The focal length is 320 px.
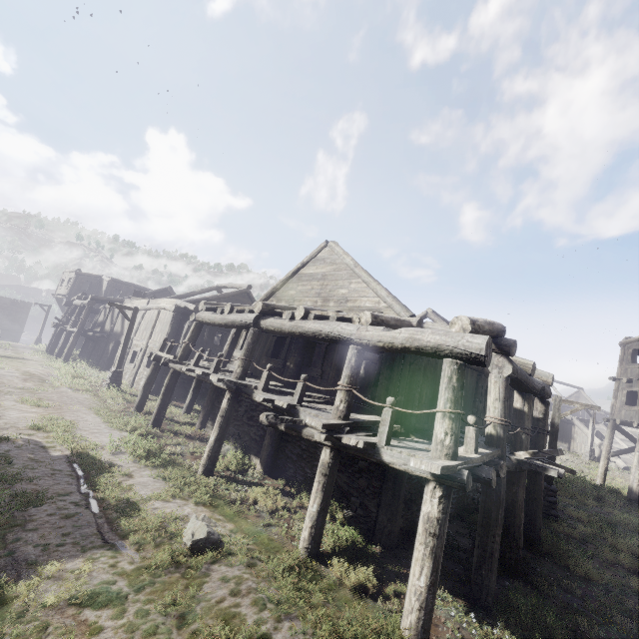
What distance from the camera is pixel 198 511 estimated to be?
7.09m

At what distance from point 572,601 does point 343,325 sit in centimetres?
807

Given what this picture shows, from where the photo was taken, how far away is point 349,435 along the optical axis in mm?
6598

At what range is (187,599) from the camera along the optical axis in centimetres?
467

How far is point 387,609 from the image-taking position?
5.62m

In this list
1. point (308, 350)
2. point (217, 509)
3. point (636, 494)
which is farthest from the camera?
point (636, 494)

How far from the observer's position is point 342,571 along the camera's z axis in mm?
6109

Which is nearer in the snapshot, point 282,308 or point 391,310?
point 391,310

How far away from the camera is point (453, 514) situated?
10.5 metres

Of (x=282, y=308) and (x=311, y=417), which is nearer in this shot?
(x=311, y=417)

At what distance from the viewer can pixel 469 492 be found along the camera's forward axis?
11.6 metres

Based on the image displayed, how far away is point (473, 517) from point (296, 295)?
401 inches

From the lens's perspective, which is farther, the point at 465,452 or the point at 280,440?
the point at 280,440

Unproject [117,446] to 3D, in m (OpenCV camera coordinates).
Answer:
(-5.90, 3.71, 9.32)

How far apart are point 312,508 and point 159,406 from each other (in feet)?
29.2

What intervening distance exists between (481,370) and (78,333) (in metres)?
27.0

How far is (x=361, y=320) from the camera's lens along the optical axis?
8.02 m

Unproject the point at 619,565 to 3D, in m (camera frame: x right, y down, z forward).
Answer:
(9.10, 7.47, 9.70)

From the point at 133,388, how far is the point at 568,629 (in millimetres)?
20087

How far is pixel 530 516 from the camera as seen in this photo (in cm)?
973

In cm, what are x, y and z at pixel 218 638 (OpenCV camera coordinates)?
(-130, 410, 411)

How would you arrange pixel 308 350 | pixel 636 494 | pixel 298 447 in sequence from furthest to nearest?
pixel 636 494 → pixel 308 350 → pixel 298 447

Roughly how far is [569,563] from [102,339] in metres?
30.9
